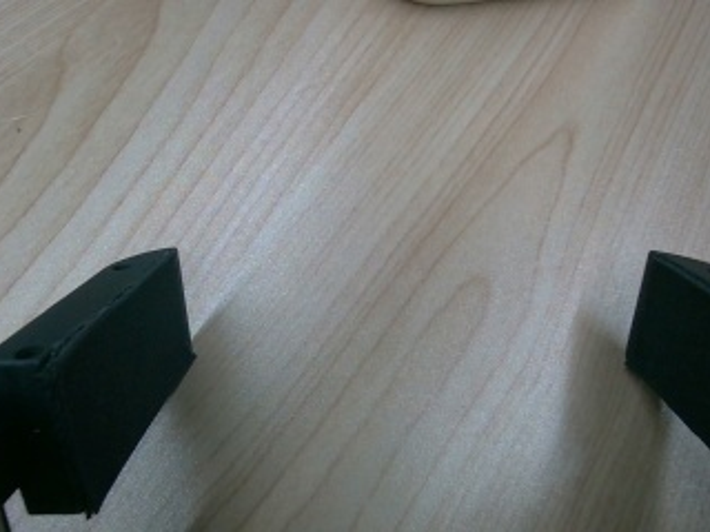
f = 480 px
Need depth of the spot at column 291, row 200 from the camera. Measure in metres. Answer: 0.114m or so.
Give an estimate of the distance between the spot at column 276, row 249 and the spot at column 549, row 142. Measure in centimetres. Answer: Somewhere around 7.3cm.
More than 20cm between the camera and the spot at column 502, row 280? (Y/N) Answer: N.
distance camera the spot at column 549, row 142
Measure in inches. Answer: 4.7in or so.
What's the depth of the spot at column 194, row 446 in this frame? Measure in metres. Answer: 0.093m from the camera.
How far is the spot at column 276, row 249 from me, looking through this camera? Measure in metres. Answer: Around 0.109m.
